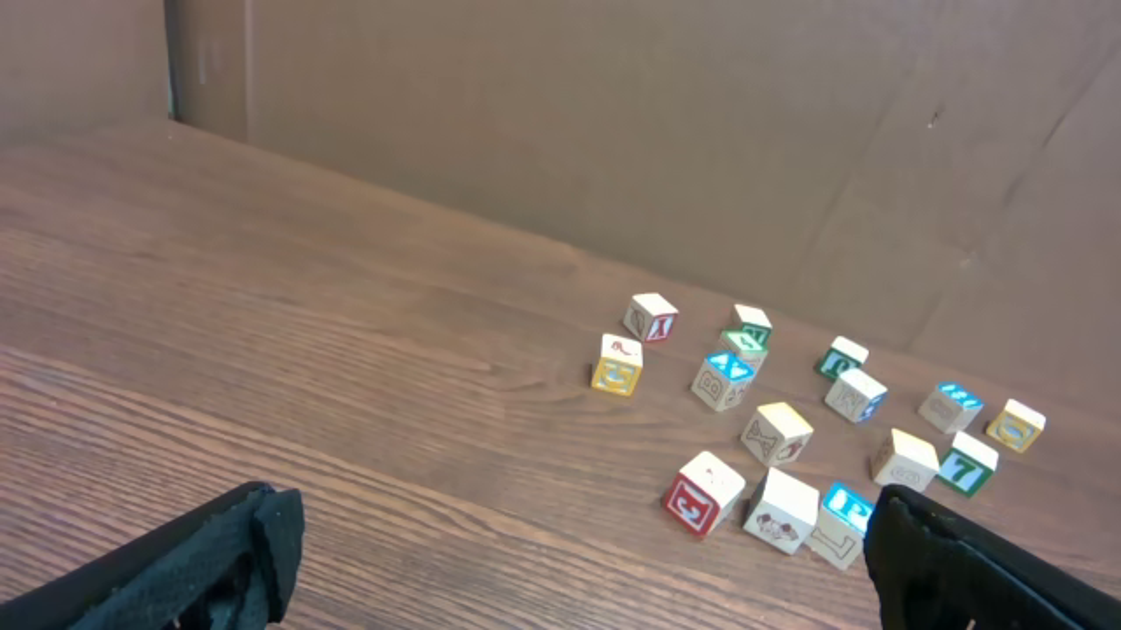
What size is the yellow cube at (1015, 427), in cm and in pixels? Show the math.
Real span: about 3.8 cm
Opposite edges: (1006, 445), (1027, 407)
Apparent span = sqrt((1027 - 1006)^2 + (445 - 407)^2) = 43 px
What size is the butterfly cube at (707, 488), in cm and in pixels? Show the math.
Real span: about 4.1 cm
Opposite edges: (681, 521), (726, 465)
Apparent span = sqrt((726 - 681)^2 + (521 - 465)^2) = 72 px
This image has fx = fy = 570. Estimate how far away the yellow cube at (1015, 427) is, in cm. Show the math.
Depth = focal length * real span / apparent span = 570 * 3.8 / 43 = 50.4 cm
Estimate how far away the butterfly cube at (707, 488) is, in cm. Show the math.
Depth = focal length * real span / apparent span = 570 * 4.1 / 72 = 32.5 cm
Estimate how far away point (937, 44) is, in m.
0.492
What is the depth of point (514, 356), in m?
0.422
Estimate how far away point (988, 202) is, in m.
0.543
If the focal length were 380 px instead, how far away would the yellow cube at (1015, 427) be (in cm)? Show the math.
Depth = focal length * real span / apparent span = 380 * 3.8 / 43 = 33.6 cm
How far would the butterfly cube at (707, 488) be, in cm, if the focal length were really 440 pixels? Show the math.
Depth = focal length * real span / apparent span = 440 * 4.1 / 72 = 25.1 cm
